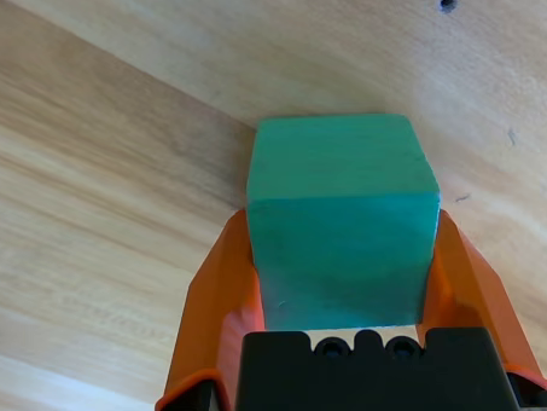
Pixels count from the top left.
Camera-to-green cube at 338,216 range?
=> 10.1 centimetres.
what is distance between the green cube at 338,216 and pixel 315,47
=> 4.7 centimetres.
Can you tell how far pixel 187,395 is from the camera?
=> 8.7 centimetres.
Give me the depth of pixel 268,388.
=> 7.2 centimetres.
